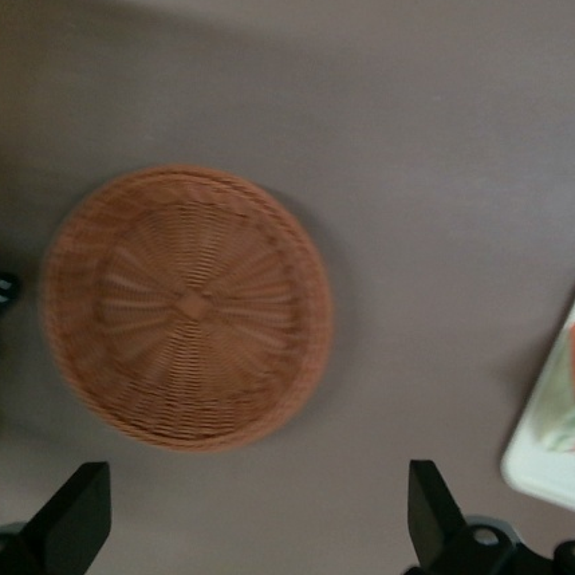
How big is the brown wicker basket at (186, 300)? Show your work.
Real span ≈ 29.3 cm
Edge pixels: (44, 297), (330, 319)
Span in pixels = sqrt((330 - 44)^2 + (319 - 297)^2) = 287 px
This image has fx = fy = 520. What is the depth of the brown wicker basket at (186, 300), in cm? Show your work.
Distance = focal length * real span / span in pixels = 520 * 29.3 / 287 = 53.1 cm
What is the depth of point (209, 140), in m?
0.544
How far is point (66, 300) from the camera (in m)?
0.537
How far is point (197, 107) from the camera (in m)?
0.540
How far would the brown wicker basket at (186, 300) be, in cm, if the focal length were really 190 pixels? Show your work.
Distance = focal length * real span / span in pixels = 190 * 29.3 / 287 = 19.4 cm
